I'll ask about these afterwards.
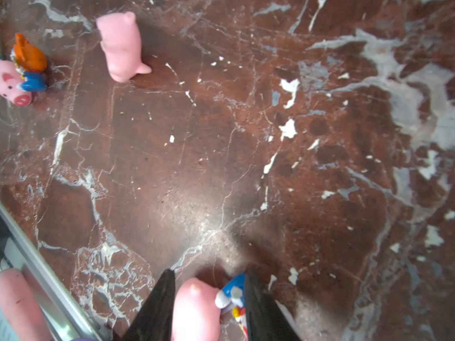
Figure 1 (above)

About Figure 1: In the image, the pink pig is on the left.
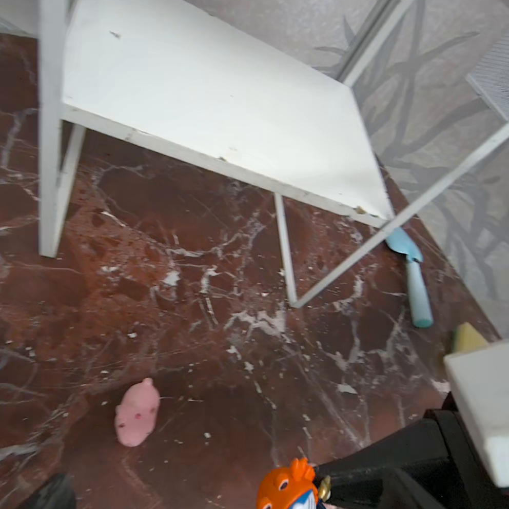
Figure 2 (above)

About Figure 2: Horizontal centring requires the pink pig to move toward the right.
